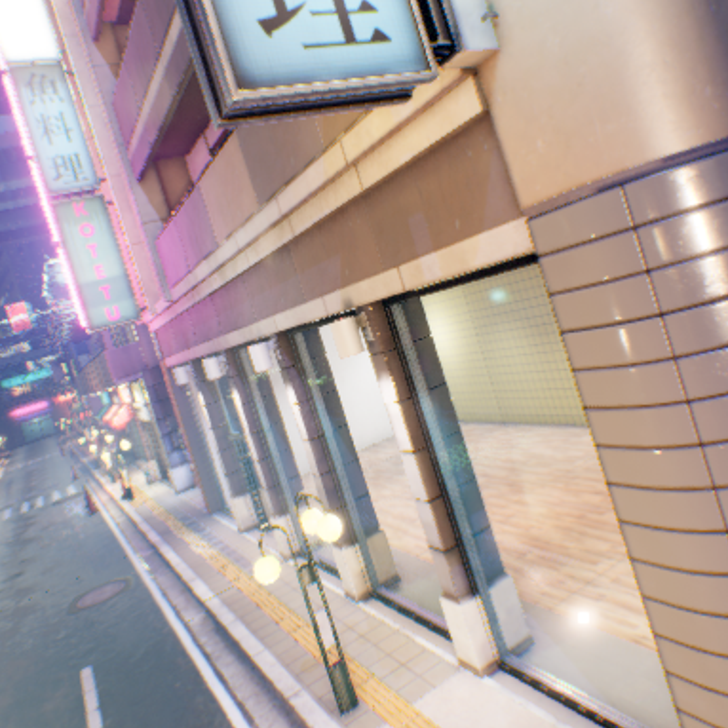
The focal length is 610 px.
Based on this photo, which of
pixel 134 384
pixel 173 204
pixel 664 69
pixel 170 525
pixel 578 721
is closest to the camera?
pixel 664 69

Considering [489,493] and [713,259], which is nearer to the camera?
[713,259]

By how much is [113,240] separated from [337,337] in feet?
36.4

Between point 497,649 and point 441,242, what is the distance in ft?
15.2

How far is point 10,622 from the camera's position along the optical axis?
13.8 m

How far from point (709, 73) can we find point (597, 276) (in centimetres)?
133

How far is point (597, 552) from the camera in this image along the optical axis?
8.86 metres

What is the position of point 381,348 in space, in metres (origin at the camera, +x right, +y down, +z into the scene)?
(0.17, -0.19, 6.66)

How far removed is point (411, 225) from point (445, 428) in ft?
8.33

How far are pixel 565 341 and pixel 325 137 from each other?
310 cm

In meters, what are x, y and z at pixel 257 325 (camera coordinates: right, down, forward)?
(-1.71, -0.64, 9.60)

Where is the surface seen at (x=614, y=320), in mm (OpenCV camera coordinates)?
(1594, -298, 3957)

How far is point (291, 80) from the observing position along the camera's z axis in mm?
3180

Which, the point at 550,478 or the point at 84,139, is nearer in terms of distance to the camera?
the point at 550,478

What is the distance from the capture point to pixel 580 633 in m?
7.19

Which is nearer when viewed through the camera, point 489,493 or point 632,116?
point 632,116

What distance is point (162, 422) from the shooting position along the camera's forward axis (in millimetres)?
20880

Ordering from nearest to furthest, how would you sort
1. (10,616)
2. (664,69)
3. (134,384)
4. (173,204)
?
(664,69) → (173,204) → (10,616) → (134,384)

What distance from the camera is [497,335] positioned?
16.2m

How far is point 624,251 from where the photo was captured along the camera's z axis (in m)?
3.80

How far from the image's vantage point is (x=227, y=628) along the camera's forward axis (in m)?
9.92

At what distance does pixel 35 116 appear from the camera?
14476 mm

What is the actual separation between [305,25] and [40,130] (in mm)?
14296
